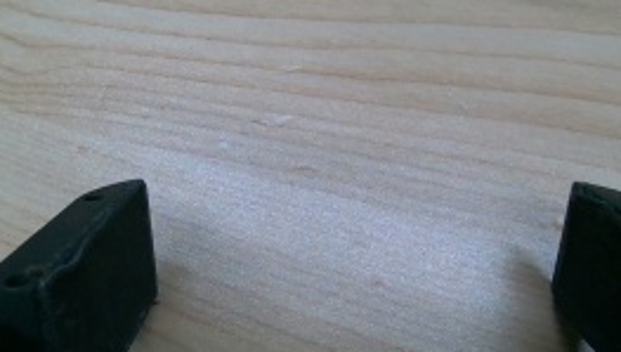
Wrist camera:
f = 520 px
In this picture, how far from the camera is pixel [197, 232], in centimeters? It's roughly 10.6 centimeters from the lens.
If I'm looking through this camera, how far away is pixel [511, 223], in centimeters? Maybe 10.7 centimeters.
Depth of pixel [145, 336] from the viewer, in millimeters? It's roughly 96 millimeters from the lens.
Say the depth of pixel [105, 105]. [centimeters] 12.2 centimeters from the camera.
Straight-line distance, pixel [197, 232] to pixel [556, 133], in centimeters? It's about 8.4 centimeters.
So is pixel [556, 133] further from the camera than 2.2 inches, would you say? Yes
